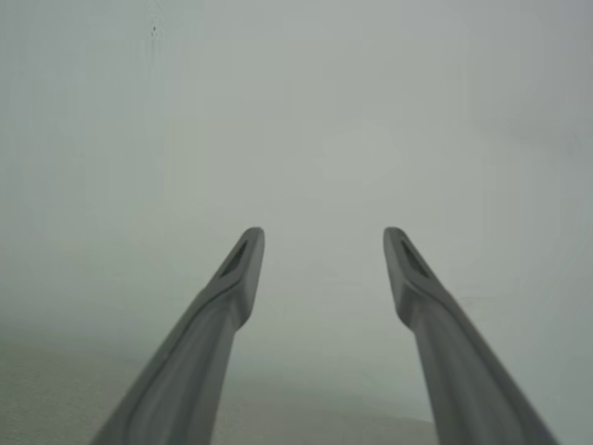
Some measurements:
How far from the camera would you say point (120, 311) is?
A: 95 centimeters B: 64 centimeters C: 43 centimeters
B

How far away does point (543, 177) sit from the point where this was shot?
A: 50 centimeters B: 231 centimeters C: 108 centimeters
A

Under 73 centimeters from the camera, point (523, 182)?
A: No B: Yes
B

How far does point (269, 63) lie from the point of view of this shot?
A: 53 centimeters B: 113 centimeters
A

